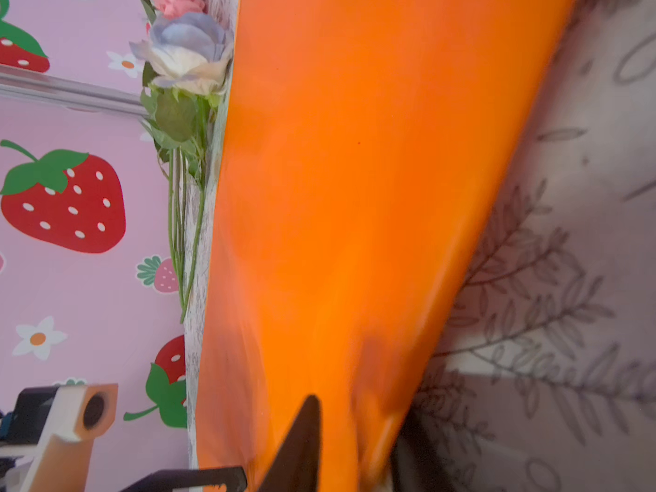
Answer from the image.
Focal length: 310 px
how far is the spot at <262, 252> from the spot at <309, 479> in real life
Tell me briefly.
About 12.9 cm apart.
Depth estimate for the spot at <433, 399>, please. Tell me briefly.
8.5 cm from the camera.
In terms of distance from the camera, by what margin does the spot at <36, 279> exceed the spot at <262, 252>? Tell me briefly.
Approximately 37.8 cm.
Estimate the distance from the camera to the spot at <180, 59>. Tell me briefly.
26.3 cm from the camera.
